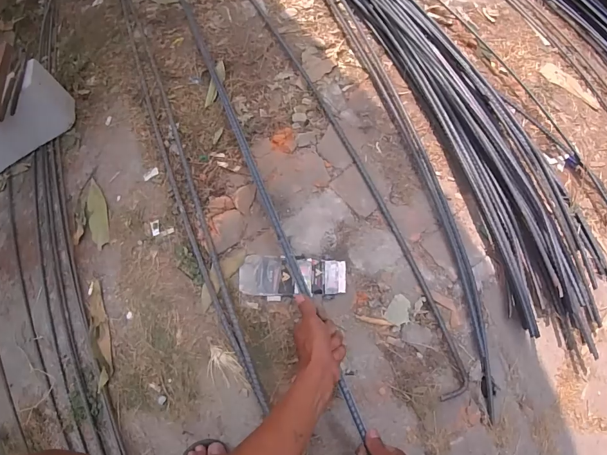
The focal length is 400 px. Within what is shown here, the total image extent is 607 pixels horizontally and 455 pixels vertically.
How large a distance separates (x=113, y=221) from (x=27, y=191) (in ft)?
0.964

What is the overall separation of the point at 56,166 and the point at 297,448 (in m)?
0.827

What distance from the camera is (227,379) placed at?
0.637 m

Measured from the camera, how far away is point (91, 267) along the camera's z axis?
2.379 ft

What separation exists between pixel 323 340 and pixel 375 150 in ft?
1.350

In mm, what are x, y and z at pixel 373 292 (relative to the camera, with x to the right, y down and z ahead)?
(121, 110, 667)

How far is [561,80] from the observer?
2.601 feet

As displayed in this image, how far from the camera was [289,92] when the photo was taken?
2.790 ft

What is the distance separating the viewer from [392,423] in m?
0.590

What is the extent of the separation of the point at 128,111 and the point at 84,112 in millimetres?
133

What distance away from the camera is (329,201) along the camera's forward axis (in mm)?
731

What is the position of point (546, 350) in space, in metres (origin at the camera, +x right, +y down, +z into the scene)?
(0.457, 0.218, 0.610)

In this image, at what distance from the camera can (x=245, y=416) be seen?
2.023 ft

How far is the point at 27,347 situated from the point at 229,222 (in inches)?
20.79

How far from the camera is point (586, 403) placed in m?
0.560

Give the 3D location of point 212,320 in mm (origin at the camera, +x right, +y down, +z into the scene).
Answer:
(-160, 165, 674)

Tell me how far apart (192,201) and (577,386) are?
836 millimetres

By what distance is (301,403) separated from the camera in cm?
45.2
